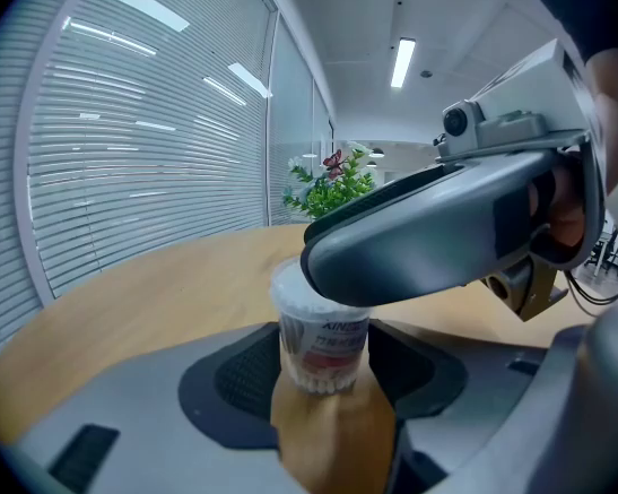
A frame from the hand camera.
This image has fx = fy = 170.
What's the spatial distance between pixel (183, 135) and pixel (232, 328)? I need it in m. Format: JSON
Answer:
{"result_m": 0.69}
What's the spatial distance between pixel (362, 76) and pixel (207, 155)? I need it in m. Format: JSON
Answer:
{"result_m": 4.07}
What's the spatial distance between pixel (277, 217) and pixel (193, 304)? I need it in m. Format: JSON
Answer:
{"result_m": 1.13}
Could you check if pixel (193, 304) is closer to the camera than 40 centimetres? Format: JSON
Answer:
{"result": true}
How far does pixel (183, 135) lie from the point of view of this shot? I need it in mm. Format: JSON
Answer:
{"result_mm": 468}
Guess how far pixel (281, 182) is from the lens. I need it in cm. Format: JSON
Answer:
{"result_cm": 129}
